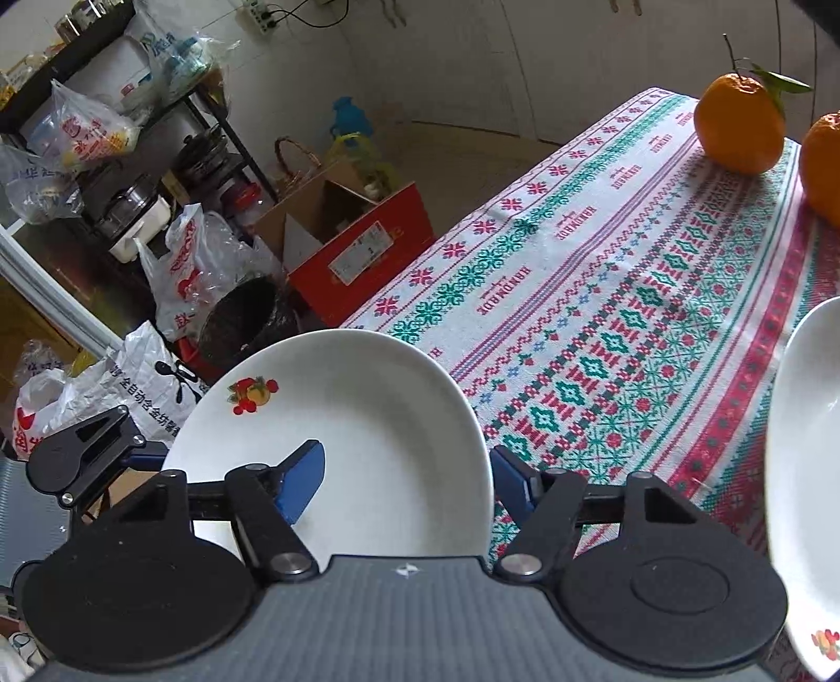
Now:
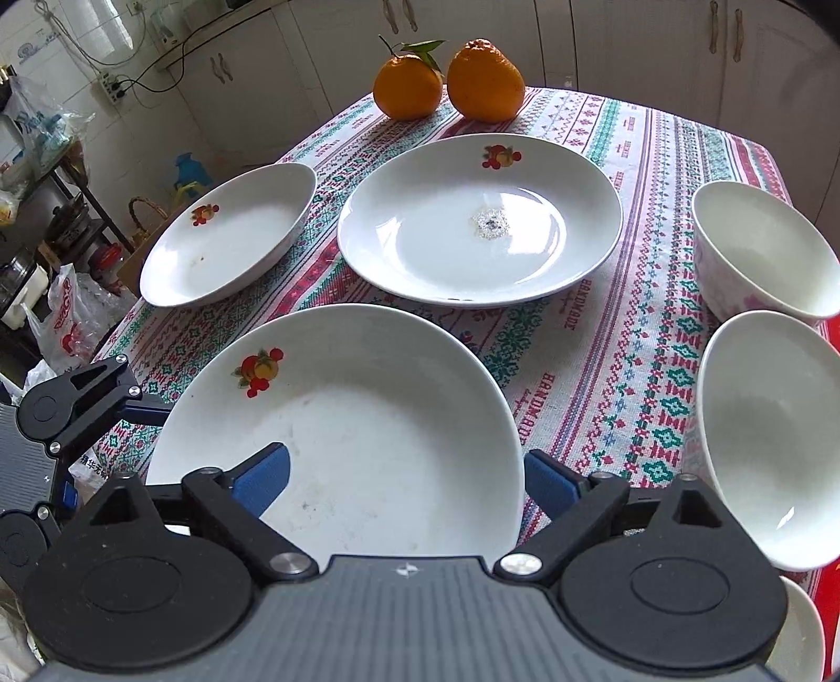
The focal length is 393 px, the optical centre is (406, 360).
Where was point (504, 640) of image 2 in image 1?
on the gripper
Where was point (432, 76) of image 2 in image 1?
[779, 125]
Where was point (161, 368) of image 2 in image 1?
hidden
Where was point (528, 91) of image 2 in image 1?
out of view
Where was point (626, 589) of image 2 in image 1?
on the gripper
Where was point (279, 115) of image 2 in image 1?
[459, 74]
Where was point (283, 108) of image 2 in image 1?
[466, 68]
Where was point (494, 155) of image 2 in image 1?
out of view
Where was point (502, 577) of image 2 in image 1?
on the gripper
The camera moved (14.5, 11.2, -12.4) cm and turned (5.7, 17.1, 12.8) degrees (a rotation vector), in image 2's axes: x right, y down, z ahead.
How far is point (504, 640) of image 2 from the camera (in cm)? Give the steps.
Same point in image 1: it moves with the camera, so can't triangulate
Depth ≈ 3.9 cm
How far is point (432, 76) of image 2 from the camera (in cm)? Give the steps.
Same point in image 1: (779, 125)
Lens distortion: too large to triangulate
Depth ≈ 34.8 cm
